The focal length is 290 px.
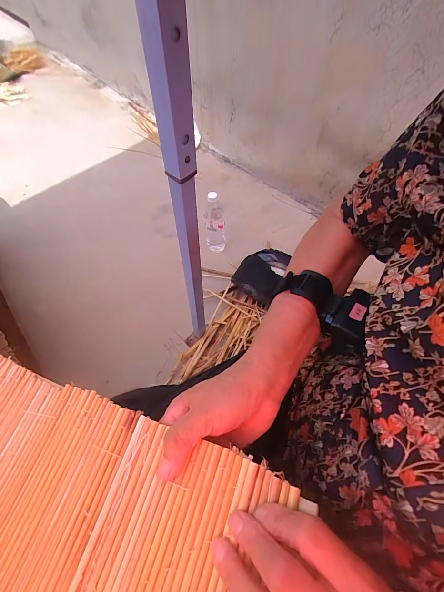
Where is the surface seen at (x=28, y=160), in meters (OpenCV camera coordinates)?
(-1.024, -0.714, 1.532)

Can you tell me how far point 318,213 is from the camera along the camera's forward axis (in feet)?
3.838

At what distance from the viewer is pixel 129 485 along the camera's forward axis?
24.2 cm

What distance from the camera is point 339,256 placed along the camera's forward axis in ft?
1.049

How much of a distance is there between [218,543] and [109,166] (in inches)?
55.10

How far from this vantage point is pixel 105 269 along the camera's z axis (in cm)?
111.6

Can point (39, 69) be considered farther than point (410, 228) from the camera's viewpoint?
Yes

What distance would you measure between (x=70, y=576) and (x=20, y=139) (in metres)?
1.988

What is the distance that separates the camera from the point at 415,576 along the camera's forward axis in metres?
0.224

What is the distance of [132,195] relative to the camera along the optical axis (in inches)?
52.01

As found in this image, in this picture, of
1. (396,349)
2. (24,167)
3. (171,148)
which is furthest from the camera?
(24,167)

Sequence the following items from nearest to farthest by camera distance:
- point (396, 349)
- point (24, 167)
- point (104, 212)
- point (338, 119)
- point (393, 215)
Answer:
point (396, 349)
point (393, 215)
point (338, 119)
point (104, 212)
point (24, 167)

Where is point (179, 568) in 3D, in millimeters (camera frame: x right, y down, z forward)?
(-31, 197, 209)

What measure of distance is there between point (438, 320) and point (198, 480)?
0.683ft

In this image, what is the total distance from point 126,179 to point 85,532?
133.1cm

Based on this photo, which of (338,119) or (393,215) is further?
(338,119)

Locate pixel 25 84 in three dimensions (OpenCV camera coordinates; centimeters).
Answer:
(-119.7, -129.3, 176.8)

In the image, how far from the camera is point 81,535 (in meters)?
0.238

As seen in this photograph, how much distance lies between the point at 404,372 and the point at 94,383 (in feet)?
2.598

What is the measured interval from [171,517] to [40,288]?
1.023m

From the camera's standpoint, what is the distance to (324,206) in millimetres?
1106

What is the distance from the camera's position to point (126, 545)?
225 millimetres

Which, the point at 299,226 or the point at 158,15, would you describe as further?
the point at 299,226
